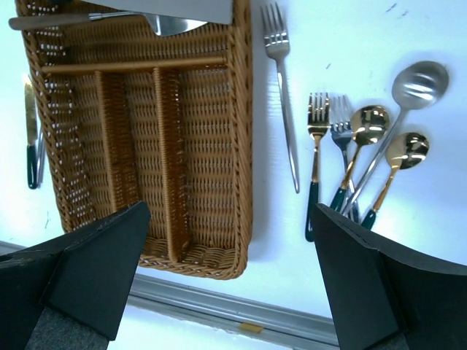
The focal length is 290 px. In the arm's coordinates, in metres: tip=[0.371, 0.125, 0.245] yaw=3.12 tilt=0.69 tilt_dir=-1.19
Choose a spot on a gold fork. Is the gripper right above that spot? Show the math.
Gold fork: at (318, 103)
Where the gripper would land: (292, 145)
Error right in the image ≈ 0.028 m
Error up in the image ≈ 0.052 m
Image right, in the arm's axes = (cos(yaw), sin(yaw)) = (cos(3.12), sin(3.12)) = (-1.000, 0.022)
Image up, in the arm's axes = (-sin(yaw), cos(yaw)) = (-0.022, -1.000)
Move = error right · image right + error up · image up = 0.028 · (-1.000, 0.022) + 0.052 · (-0.022, -1.000) = (-0.029, -0.051) m
Target = tip + move = (0.371, 0.125) + (-0.029, -0.051) = (0.342, 0.074) m
Length of the move = √((-0.029)² + (-0.051)²) = 0.059 m
Lined up (within 0.02 m)? 0.059 ≥ 0.02, so no
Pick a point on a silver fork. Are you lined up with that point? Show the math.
Silver fork: at (276, 36)
Where the gripper would land: (292, 145)
Error right in the image ≈ -0.024 m
Error up in the image ≈ 0.127 m
Image right, in the arm's axes = (cos(yaw), sin(yaw)) = (cos(3.12), sin(3.12)) = (-1.000, 0.022)
Image up, in the arm's axes = (-sin(yaw), cos(yaw)) = (-0.022, -1.000)
Move = error right · image right + error up · image up = -0.024 · (-1.000, 0.022) + 0.127 · (-0.022, -1.000) = (0.021, -0.128) m
Target = tip + move = (0.371, 0.125) + (0.021, -0.128) = (0.392, -0.003) m
Length of the move = √(0.021² + (-0.128)²) = 0.130 m
Lined up (within 0.02 m)? 0.130 ≥ 0.02, so no
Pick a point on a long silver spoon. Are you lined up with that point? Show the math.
Long silver spoon: at (422, 83)
Where the gripper would land: (292, 145)
Error right in the image ≈ 0.130 m
Error up in the image ≈ 0.073 m
Image right, in the arm's axes = (cos(yaw), sin(yaw)) = (cos(3.12), sin(3.12)) = (-1.000, 0.022)
Image up, in the arm's axes = (-sin(yaw), cos(yaw)) = (-0.022, -1.000)
Move = error right · image right + error up · image up = 0.130 · (-1.000, 0.022) + 0.073 · (-0.022, -1.000) = (-0.132, -0.070) m
Target = tip + move = (0.371, 0.125) + (-0.132, -0.070) = (0.239, 0.055) m
Length of the move = √((-0.132)² + (-0.070)²) = 0.149 m
Lined up (within 0.02 m)? 0.149 ≥ 0.02, so no
